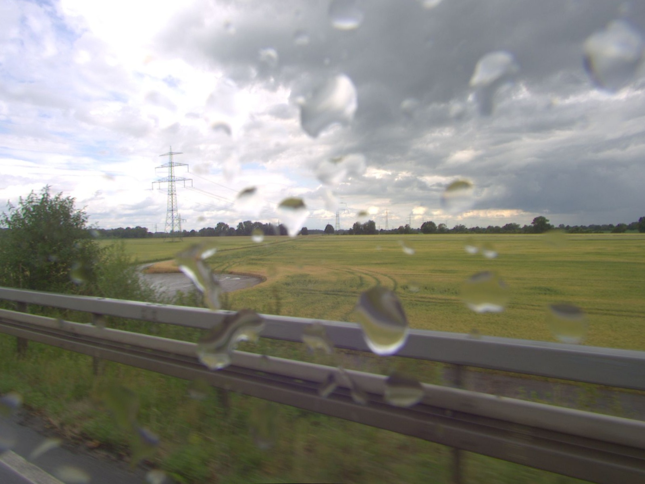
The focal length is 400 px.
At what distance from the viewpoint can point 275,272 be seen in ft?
181

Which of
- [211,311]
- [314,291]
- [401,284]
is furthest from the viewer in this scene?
[401,284]

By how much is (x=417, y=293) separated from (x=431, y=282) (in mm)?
6579

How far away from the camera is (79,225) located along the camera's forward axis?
33.1 feet

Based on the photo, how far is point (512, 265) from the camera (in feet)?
203

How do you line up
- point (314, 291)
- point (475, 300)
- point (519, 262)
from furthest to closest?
point (519, 262) → point (314, 291) → point (475, 300)

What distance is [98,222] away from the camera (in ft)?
33.4

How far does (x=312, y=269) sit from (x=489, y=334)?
129ft

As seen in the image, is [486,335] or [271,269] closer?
[486,335]

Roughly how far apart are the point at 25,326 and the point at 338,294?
30507mm

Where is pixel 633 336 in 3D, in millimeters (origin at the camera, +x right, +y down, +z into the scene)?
(15299, 4467, 20433)

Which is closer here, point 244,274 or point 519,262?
point 244,274

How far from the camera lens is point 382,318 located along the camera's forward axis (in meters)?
24.7

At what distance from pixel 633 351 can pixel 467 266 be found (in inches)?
1644

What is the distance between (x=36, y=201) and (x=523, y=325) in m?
23.2

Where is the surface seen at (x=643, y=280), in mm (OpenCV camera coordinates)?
(32544, 3804, 42267)

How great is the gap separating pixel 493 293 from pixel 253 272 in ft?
111

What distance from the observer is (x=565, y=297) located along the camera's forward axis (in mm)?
33347

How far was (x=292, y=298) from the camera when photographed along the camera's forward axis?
32216 millimetres

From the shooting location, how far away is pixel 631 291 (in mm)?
35636

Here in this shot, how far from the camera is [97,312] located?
14.0ft

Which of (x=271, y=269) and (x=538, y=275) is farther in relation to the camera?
(x=271, y=269)

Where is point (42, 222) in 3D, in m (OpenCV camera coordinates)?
(-6.38, -0.42, 8.64)
